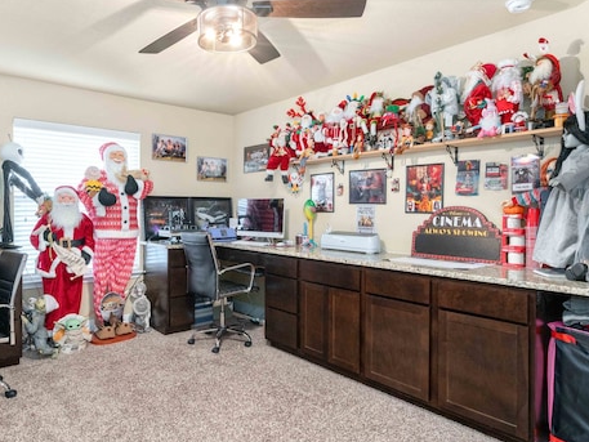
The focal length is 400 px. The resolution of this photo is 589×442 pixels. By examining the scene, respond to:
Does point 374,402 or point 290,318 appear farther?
point 290,318

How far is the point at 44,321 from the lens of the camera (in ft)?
9.97

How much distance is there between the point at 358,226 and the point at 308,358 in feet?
3.76

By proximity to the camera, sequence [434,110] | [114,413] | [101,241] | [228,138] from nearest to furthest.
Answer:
[114,413]
[434,110]
[101,241]
[228,138]

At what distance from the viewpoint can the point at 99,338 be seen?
130 inches

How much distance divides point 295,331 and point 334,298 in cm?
49

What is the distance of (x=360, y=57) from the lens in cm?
302

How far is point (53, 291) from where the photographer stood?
3.15 m

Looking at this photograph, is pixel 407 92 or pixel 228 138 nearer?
pixel 407 92

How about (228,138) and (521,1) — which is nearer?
(521,1)

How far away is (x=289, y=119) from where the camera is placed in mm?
4032

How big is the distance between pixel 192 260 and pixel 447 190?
79.2 inches

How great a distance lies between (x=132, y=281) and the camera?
3.92 m

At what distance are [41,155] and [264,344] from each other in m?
2.58

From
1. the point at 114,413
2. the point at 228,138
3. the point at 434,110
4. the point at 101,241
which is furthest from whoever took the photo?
the point at 228,138

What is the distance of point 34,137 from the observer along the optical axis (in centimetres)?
331

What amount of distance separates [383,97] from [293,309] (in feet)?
5.91

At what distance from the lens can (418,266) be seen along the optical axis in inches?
98.1

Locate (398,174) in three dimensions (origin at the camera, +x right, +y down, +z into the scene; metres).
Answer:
(0.79, -0.36, 3.22)

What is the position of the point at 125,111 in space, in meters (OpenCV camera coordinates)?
(-1.70, -1.10, 3.85)

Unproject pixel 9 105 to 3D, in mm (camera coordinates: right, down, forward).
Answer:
(-2421, -985, 3148)

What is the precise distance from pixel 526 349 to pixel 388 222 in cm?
138

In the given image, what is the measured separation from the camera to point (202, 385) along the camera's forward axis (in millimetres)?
2617
